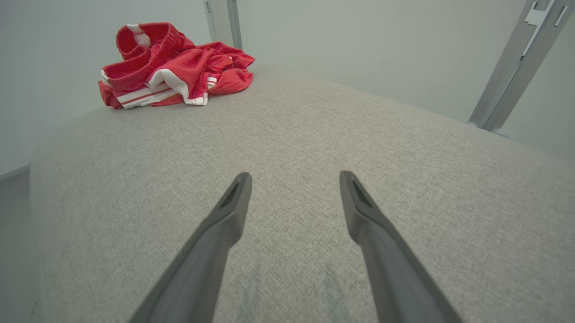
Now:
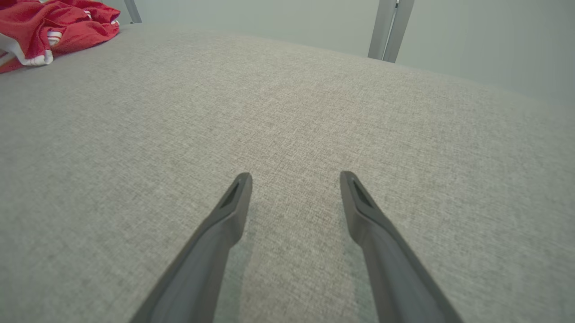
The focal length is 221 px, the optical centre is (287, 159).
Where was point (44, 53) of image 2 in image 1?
[202, 95]
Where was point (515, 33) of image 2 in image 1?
out of view
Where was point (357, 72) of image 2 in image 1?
[515, 165]
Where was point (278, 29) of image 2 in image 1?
[377, 77]
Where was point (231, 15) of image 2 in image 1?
[330, 59]
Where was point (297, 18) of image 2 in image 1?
[400, 69]
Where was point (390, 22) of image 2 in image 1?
[508, 86]
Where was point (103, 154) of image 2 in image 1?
[299, 226]
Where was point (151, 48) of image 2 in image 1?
[293, 104]
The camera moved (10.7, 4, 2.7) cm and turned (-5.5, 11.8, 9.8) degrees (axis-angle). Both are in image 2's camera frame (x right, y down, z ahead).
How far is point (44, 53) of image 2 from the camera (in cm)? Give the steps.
In image 1: (202, 95)
Lens distortion: too large to triangulate
Depth by eye: about 27.8 cm
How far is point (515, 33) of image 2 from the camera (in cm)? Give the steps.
In image 1: out of view, so can't triangulate
Depth by eye: about 41.2 cm
